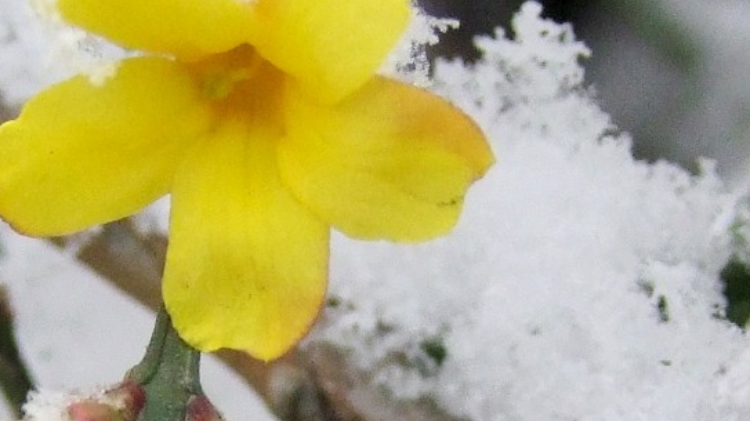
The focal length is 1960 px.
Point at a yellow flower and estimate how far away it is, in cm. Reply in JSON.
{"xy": [243, 130], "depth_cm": 9.4}
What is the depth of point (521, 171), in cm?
11.7
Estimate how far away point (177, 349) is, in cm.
9.2
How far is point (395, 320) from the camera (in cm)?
11.5
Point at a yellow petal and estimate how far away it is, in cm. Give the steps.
Pixel: (241, 246)
Endpoints: (229, 113), (252, 354)
Span in pixels = √((252 - 229)² + (354 - 113)²) = 242 px
True span ≈ 1.1 cm
Distance = focal length · true span / span in pixels = 1960 · 1.1 / 242 = 8.9 cm
